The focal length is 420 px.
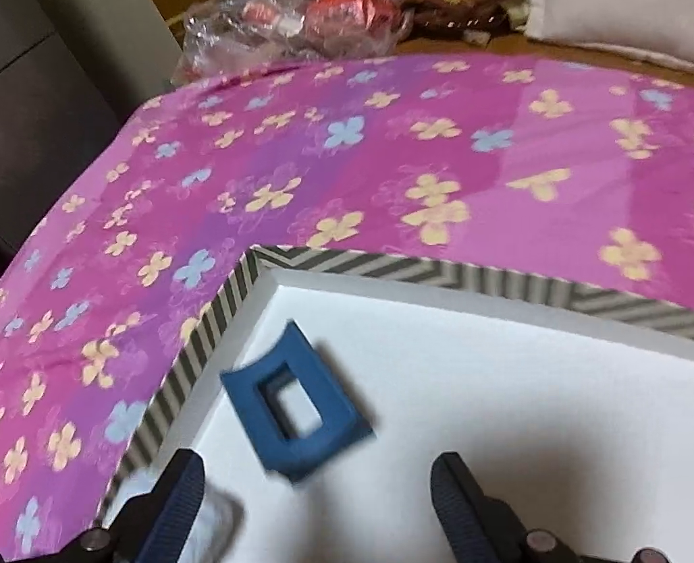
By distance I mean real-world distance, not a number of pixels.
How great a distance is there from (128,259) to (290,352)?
256 mm

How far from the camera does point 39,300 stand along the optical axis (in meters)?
0.39

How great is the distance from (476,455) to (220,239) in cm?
25.8

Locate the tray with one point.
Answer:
(535,286)

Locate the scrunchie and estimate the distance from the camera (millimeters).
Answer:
(204, 537), 157 millimeters

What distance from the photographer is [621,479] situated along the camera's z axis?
13.5 cm

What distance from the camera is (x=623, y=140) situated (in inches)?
10.66

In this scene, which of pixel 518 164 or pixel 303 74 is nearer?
pixel 518 164

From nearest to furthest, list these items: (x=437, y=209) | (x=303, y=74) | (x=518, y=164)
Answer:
(x=437, y=209) → (x=518, y=164) → (x=303, y=74)

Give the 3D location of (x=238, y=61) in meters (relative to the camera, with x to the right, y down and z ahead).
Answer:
(-0.176, -0.392, 0.631)

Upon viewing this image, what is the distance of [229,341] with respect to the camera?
23.1cm

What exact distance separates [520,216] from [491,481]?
0.16 metres

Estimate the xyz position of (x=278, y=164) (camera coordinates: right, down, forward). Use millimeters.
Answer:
(-63, -113, 383)

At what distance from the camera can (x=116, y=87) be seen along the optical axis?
4.413 feet

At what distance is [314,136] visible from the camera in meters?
0.40

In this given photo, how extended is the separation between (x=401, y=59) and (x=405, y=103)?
15.4 cm

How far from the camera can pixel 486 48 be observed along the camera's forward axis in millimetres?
575

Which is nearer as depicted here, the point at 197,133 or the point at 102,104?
the point at 197,133

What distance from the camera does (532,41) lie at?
1.825ft
